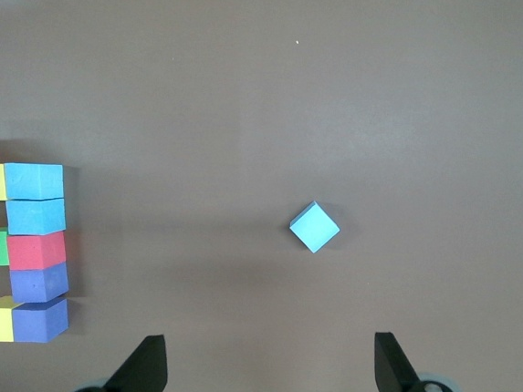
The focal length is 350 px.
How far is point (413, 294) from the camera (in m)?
0.659
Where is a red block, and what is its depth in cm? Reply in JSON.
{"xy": [31, 252], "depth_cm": 60.6}
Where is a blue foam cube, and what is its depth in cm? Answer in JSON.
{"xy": [313, 227], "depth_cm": 59.1}
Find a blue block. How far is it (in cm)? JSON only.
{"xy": [31, 218], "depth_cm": 59.8}
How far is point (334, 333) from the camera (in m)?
0.674
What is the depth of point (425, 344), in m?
0.672
